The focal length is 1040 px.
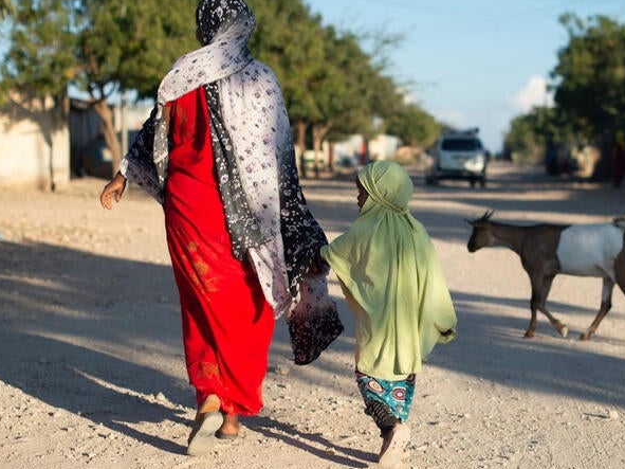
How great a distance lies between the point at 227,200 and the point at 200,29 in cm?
86

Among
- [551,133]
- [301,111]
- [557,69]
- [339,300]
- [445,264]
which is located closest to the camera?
[339,300]

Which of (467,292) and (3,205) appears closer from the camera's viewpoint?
(467,292)

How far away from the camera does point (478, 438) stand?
16.9ft

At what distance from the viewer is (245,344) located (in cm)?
489

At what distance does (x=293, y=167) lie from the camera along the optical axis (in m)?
5.11

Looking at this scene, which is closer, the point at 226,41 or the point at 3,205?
the point at 226,41

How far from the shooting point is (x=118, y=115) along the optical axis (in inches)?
1573

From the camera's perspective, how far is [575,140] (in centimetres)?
7179

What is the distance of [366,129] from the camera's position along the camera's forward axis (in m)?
61.5

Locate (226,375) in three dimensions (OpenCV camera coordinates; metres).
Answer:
(-0.40, 0.66, 4.88)

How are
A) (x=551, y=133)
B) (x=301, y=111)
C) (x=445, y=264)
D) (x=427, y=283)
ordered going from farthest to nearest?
(x=551, y=133) → (x=301, y=111) → (x=445, y=264) → (x=427, y=283)

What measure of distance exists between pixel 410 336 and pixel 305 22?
42.6 m

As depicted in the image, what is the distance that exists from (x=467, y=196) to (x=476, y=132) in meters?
13.3

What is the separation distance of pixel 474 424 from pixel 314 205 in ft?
65.3

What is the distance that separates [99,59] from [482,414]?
2233 centimetres

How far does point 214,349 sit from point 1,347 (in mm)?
3011

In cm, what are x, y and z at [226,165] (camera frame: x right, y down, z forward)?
(-40, -32, 486)

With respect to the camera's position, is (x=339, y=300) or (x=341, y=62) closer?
(x=339, y=300)

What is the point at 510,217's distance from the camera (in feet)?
70.1

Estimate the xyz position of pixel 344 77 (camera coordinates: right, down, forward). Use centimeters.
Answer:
(145, -713, 4727)

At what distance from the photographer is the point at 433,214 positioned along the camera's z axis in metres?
22.7

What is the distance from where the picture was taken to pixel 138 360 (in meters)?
7.08
